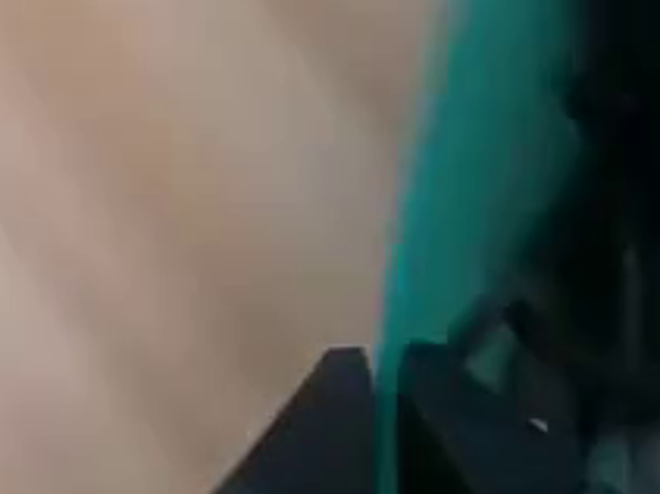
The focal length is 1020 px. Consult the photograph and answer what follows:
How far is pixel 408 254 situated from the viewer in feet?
0.544

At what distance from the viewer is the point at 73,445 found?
160 millimetres

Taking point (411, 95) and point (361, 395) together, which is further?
point (411, 95)

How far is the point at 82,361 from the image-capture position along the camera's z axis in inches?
6.36

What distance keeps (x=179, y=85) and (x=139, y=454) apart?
60 mm

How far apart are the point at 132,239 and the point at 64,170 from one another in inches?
0.63

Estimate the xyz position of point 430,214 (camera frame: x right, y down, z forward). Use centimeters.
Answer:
(1.6, -0.5, 16.6)

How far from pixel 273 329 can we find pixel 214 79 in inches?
1.68

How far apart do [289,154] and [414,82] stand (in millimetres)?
25

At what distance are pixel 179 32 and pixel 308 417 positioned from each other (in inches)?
3.86

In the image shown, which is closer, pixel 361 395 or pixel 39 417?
pixel 361 395

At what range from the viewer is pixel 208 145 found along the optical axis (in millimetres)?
167

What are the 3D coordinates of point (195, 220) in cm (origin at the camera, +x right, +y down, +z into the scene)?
(-2.2, -0.4, 16.6)

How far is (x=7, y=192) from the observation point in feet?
0.536

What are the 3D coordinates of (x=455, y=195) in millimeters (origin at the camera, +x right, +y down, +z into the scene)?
(20, -8, 165)

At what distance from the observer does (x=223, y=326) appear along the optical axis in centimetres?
16.4

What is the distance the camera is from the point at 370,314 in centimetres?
16.6

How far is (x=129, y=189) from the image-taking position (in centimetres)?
16.5

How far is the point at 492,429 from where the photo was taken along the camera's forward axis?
0.085m

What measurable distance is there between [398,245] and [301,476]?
0.095 m
